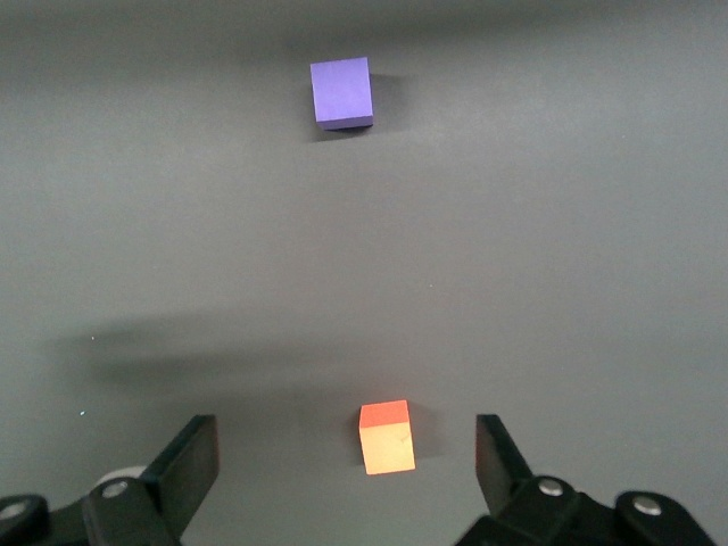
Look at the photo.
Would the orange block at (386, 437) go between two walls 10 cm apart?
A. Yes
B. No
A

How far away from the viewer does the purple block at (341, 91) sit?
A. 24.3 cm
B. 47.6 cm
B

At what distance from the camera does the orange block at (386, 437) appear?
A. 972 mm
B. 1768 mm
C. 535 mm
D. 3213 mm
C

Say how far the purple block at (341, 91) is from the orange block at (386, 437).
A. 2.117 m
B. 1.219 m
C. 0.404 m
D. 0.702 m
C

